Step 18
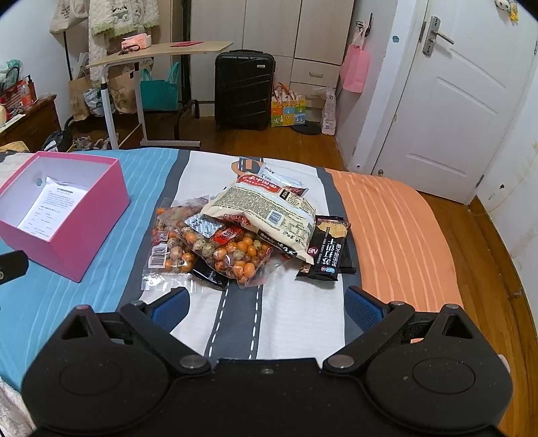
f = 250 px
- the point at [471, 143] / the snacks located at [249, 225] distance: 60 inches
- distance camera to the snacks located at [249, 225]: 14 inches
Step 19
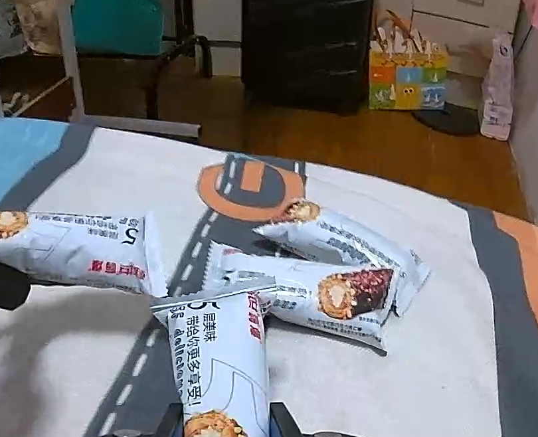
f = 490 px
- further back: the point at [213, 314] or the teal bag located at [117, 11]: The teal bag located at [117, 11]
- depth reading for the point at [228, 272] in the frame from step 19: 10 inches
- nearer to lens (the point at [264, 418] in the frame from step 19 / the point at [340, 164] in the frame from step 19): The point at [264, 418] in the frame from step 19
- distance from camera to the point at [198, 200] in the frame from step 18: 19 inches
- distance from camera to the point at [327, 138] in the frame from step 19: 53 inches
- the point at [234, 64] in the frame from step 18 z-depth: 49 inches
